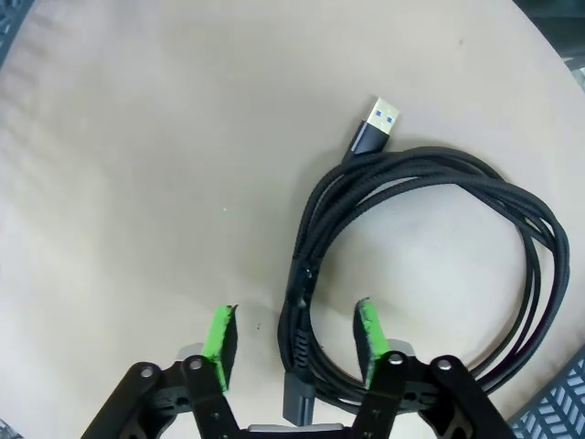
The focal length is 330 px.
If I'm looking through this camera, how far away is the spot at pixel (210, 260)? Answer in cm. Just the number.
16.0
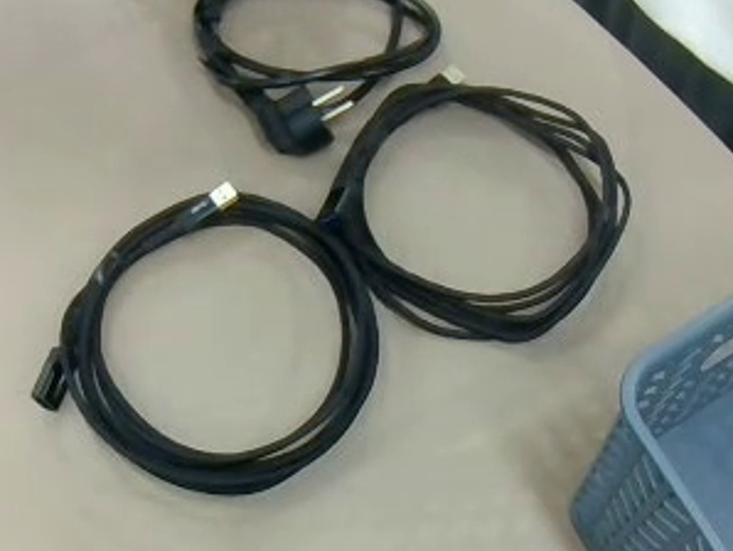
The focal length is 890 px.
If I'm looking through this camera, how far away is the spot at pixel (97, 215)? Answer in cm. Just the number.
49.9
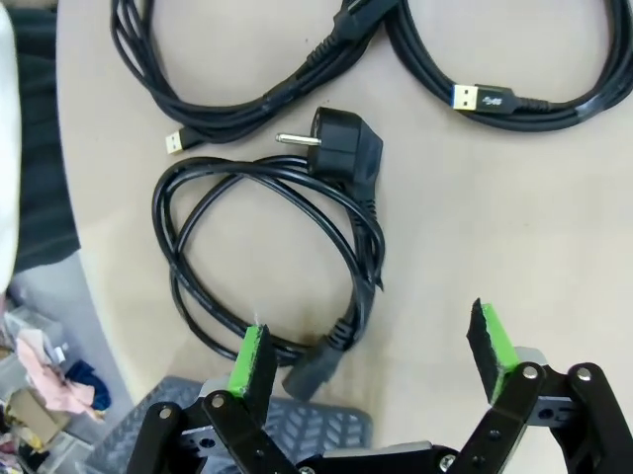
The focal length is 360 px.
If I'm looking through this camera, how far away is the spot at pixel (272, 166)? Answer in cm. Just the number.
18.4
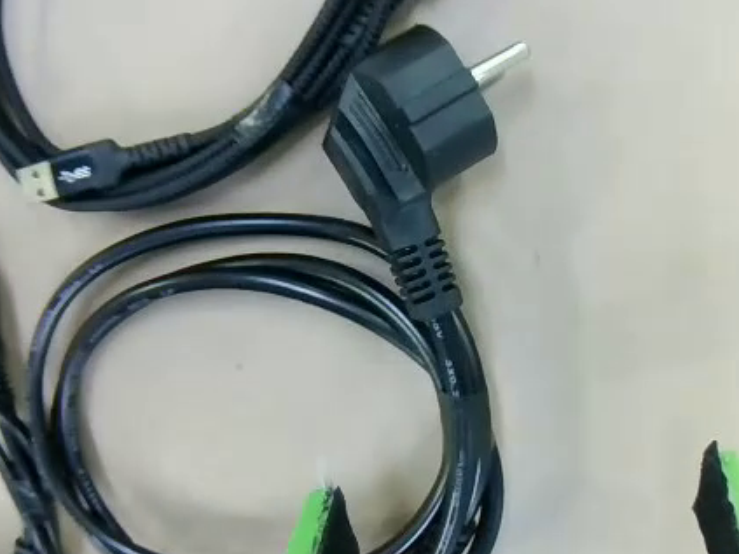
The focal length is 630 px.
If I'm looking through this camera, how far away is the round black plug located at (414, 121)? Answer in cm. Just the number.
13.7
